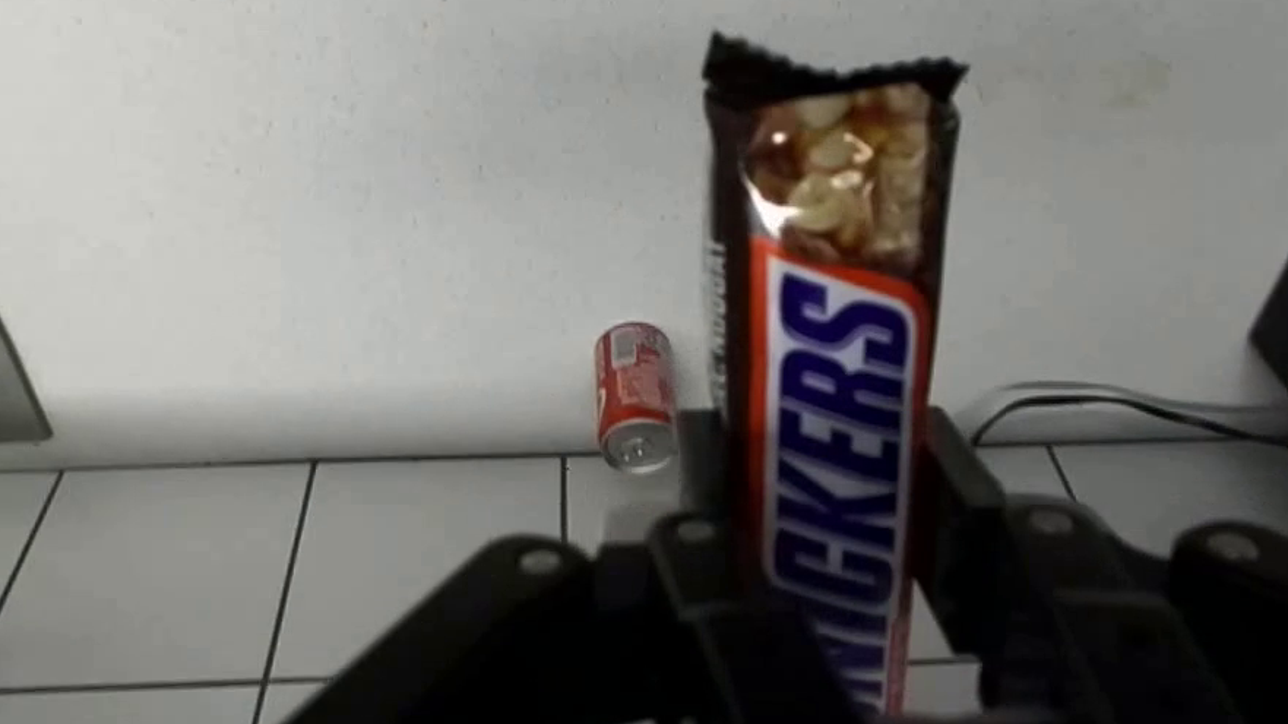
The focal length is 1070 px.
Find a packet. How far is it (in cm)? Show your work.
Location: (832, 139)
Edge pixels: (710, 367), (929, 381)
Apparent size = sqrt((929 - 710)^2 + (381 - 367)^2) = 219 px
Real size: about 2.9 cm
Distance = focal length * real size / apparent size = 1070 * 2.9 / 219 = 14.2 cm
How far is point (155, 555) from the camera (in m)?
0.797
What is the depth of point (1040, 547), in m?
0.117
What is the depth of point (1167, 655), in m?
0.094
